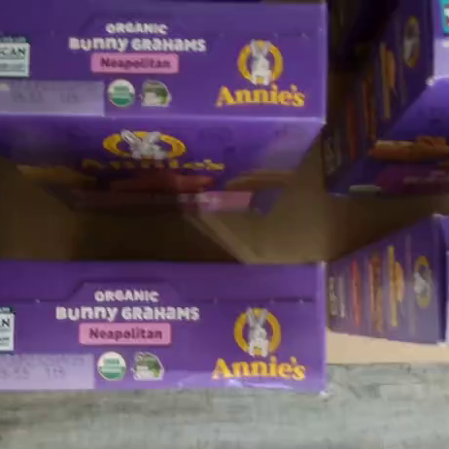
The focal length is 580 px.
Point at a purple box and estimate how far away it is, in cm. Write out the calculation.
Position in the image: (21, 325)
Opposite edges: (128, 262), (128, 389)
Span in pixels = 389 - 262 = 127 px
Physical span ≈ 4.3 cm
Depth = focal length * physical span / span in pixels = 580 * 4.3 / 127 = 19.6 cm
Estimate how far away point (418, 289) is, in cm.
22.2
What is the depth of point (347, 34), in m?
0.352
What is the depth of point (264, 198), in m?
0.343
